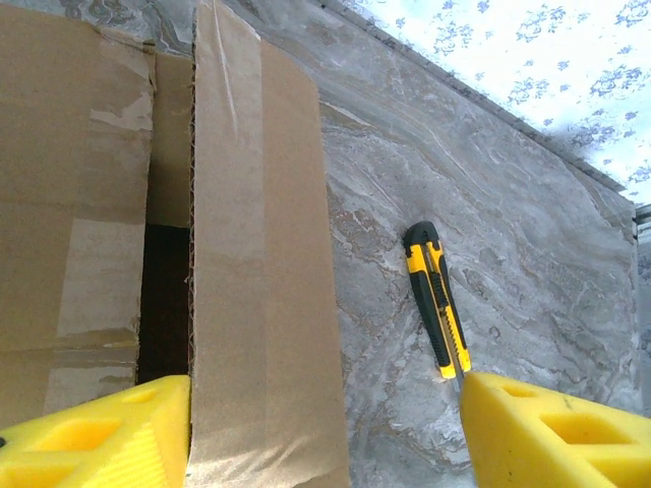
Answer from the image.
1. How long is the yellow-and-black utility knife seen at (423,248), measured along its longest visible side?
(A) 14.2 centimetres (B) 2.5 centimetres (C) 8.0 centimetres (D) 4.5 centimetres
(A)
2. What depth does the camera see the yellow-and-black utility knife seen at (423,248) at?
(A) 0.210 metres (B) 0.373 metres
(B)
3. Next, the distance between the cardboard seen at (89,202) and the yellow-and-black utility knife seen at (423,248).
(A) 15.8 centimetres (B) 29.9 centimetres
(B)
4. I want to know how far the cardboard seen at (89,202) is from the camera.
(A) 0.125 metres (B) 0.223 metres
(A)
